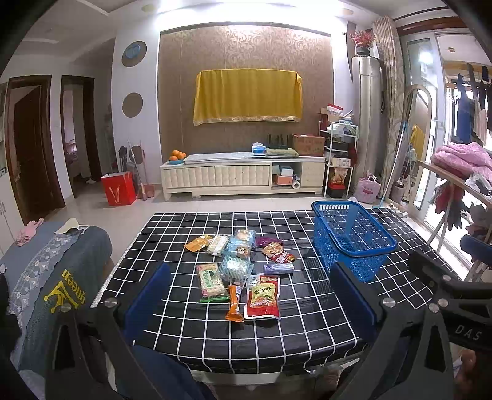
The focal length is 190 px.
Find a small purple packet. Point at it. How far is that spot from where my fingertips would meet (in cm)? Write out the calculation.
Where the fingertips would meet: pixel (248, 255), depth ≈ 13.1 cm
Small purple packet: pixel (262, 241), depth ≈ 58.4 cm
Forward = object depth - fingertip depth = 58.4 - 13.1 = 45.3 cm
Right of the fingertips ≈ 4.2 cm
Down from the fingertips ≈ 7.5 cm
Distance = √(forward² + right² + down²) = √(45.3² + 4.2² + 7.5²) = 46.1 cm
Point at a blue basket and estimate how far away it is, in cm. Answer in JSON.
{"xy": [349, 235], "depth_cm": 58.3}
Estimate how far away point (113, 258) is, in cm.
105.3
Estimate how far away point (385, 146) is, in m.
1.691
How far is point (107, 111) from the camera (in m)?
2.235
